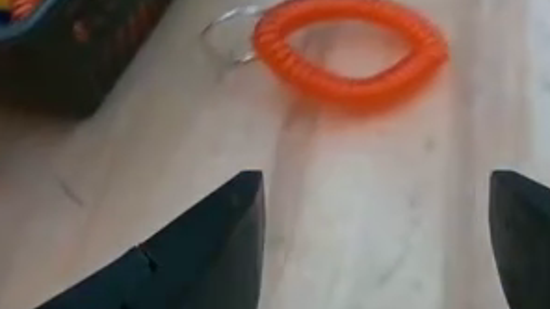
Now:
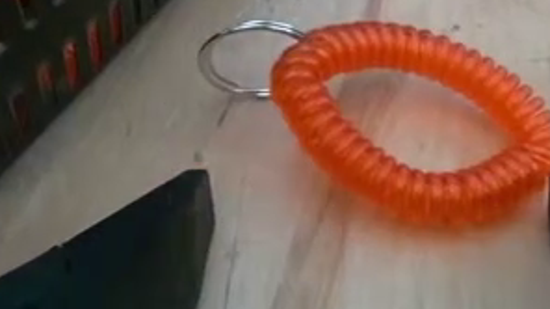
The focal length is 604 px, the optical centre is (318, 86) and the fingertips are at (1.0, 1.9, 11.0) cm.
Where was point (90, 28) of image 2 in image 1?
[141, 5]
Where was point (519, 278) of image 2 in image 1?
[423, 125]
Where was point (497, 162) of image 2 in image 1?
[405, 63]
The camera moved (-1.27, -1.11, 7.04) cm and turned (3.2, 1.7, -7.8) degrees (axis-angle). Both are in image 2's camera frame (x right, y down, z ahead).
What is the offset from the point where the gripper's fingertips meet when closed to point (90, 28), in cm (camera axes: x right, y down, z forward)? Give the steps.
In image 1: (141, 5)
Lens distortion: small
Corrected for the turn = (141, 5) rotated by (-3.2, -1.7, 7.8) degrees = (133, 14)
Parallax in x = 133 - 90 = 43 px
Pixels from centre = 133 - 318 = -185 px
Depth = (focal length · move right - pixels from centre · move ahead) / parallax = (604 · (-1.27) - (-185) · 7.04) / 43 = (-767.08 - (-1302.4)) / 43 = 535.32 / 43 = 12.4 cm
Right of the camera = (x - centre x) · depth / focal length = (90 - 318) · 12.4 / 604 = -4.7 cm
Down from the camera = (y - centre y) · depth / focal length = (28 - 86) · 12.4 / 604 = -1.2 cm
Offset = (right, down, depth) - fingertips = (-4.7, -1.2, 12.4) - (1.0, 1.9, 11.0) = (-5.7, -3.1, 1.4) cm
Would the fingertips close on that exact spot? no
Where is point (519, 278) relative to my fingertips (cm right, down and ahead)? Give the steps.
In image 1: (423, 125)
Lens distortion: small
Corrected for the turn = (423, 125) rotated by (-3.2, -1.7, 7.8) degrees = (397, 171)
Parallax in x = 397 - 519 = -122 px
Pixels from centre = 397 - 318 = 79 px
Depth = (focal length · move right - pixels from centre · move ahead) / parallax = (604 · (-1.27) - 79 · 7.04) / (-122) = (-767.08 - 556.16) / (-122) = -1323.24 / (-122) = 10.8 cm
Right of the camera = (x - centre x) · depth / focal length = (519 - 318) · 10.8 / 604 = 3.6 cm
Down from the camera = (y - centre y) · depth / focal length = (278 - 86) · 10.8 / 604 = 3.4 cm
Offset = (right, down, depth) - fingertips = (3.6, 3.4, 10.8) - (1.0, 1.9, 11.0) = (2.6, 1.5, -0.2) cm
Would the fingertips close on that exact spot? maybe
